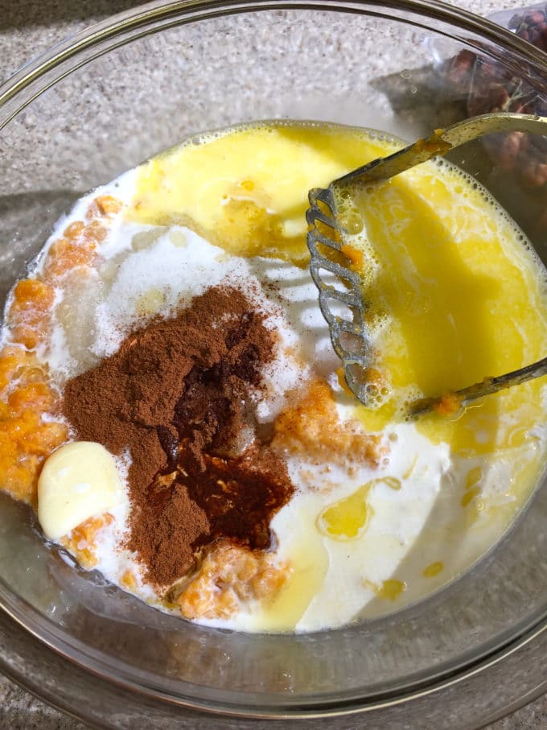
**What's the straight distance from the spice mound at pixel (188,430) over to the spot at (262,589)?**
5.4 cm

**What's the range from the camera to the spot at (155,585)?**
27.9 cm

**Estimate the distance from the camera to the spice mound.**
28.6 cm

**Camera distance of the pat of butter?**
27.7 cm

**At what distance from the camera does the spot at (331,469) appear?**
28.7 cm

